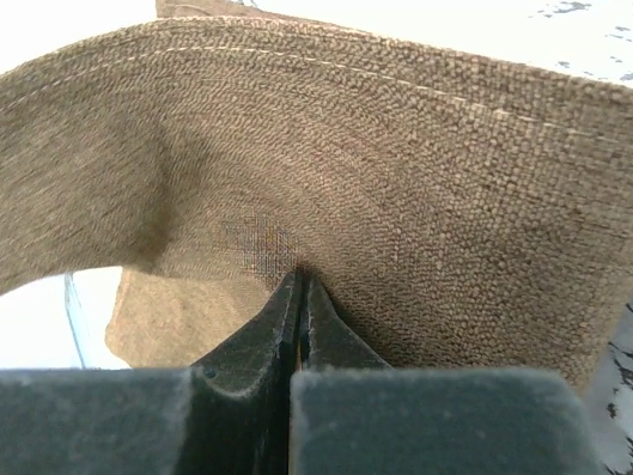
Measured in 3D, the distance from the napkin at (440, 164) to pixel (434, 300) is 3 cm.
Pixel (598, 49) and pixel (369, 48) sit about 4 cm from each other.
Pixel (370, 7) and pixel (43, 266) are 12 cm apart.
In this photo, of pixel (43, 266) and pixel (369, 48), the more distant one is pixel (43, 266).
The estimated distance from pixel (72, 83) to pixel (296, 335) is 8 cm.
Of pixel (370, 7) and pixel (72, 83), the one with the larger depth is pixel (370, 7).
